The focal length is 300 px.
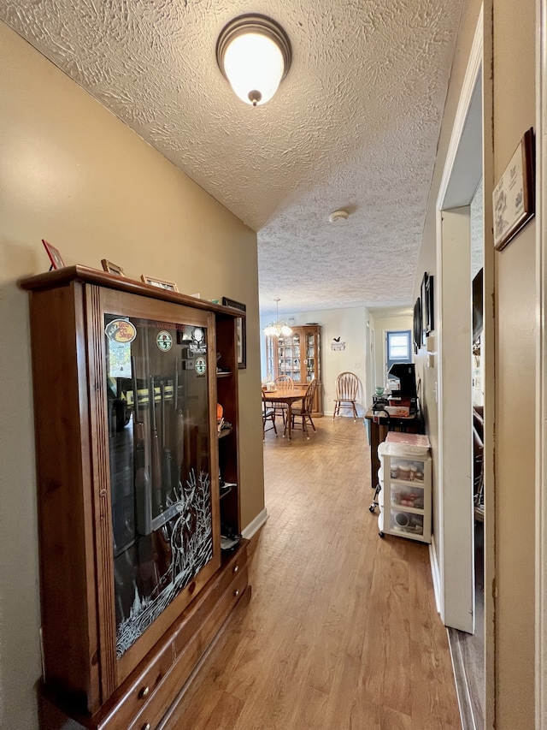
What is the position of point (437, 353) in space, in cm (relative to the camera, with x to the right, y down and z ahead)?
(85, -6, 156)

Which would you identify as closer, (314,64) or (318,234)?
(314,64)

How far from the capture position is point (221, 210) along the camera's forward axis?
2082 millimetres

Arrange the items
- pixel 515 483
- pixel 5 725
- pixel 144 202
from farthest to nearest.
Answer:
1. pixel 144 202
2. pixel 5 725
3. pixel 515 483

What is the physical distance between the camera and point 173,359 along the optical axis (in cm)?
127

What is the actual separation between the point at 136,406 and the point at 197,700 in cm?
119

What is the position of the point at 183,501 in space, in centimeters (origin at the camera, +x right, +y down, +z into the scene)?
(-39, 60, 131)

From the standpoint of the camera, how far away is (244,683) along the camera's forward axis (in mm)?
1244

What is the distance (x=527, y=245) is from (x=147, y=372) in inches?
45.1

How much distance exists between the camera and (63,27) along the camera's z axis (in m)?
0.97

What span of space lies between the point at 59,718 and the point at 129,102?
2209mm

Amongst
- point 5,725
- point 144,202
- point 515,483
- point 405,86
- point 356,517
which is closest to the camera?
point 515,483

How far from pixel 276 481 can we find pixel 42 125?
323 cm

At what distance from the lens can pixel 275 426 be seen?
18.7 ft

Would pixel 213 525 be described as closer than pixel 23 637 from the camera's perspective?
No

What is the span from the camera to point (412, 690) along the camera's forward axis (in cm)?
121

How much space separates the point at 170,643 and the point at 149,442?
0.74 meters

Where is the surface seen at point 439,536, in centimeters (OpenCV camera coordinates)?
(90, 92, 162)

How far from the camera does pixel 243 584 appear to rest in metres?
1.62

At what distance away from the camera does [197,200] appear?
6.05 ft

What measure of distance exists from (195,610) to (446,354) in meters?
1.60

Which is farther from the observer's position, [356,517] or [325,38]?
[356,517]

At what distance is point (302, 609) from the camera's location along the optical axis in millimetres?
1623
